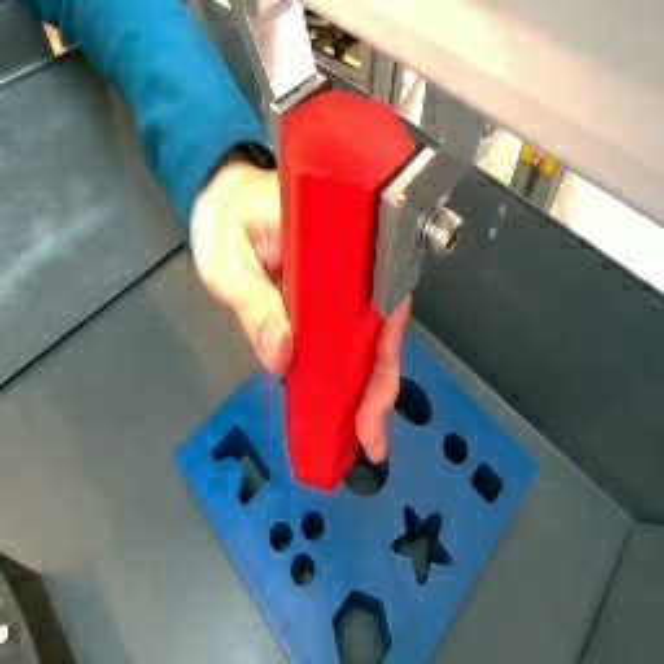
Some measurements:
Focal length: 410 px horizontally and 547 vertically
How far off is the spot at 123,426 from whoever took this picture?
about 42.0 cm
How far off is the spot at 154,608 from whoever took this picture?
about 34.3 cm
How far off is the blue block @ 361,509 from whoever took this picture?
about 33.3 cm
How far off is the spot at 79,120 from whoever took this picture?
about 44.2 cm
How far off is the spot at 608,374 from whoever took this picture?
about 34.4 cm
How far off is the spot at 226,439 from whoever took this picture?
about 36.6 cm
